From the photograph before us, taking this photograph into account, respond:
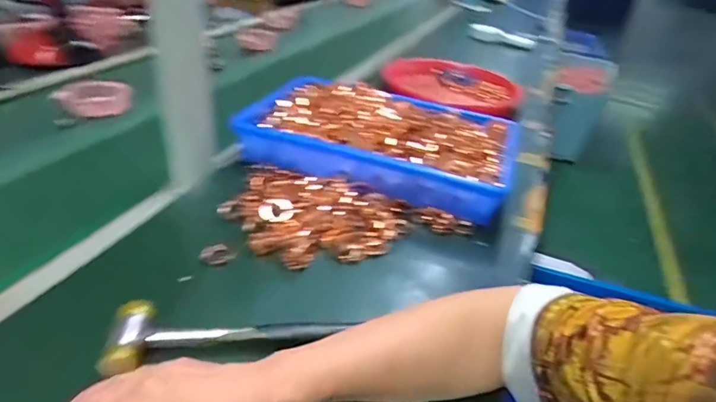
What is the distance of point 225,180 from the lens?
0.584m

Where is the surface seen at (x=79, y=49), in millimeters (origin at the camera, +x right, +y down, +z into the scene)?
(-543, -296, 905)

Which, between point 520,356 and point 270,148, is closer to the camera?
point 520,356

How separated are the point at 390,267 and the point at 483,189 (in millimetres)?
144

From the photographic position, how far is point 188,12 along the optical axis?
1.190m

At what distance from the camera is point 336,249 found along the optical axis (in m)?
0.495

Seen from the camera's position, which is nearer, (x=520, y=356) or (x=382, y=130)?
(x=520, y=356)

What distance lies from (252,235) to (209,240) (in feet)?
0.412

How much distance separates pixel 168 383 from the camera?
0.290 metres

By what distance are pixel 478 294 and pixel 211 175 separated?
367 mm

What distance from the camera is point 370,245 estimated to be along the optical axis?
50.3cm

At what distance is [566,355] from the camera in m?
0.286

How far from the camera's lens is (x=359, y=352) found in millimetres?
323

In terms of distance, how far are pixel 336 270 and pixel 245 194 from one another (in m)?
0.151

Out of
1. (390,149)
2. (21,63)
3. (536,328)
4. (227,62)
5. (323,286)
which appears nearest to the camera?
(536,328)

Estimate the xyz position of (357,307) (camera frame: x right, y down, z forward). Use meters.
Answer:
(0.000, 0.107, 0.466)

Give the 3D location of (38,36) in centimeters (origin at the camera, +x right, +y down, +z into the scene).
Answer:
(-60.3, -31.1, 87.6)

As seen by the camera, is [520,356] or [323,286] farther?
[323,286]

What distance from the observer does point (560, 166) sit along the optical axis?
7.855ft

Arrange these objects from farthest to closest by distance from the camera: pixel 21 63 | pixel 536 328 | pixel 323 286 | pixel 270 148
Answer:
pixel 21 63 > pixel 270 148 > pixel 323 286 > pixel 536 328

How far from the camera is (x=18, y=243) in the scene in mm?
531

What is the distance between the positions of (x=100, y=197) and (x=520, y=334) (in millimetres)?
486

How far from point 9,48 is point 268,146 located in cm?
63.4
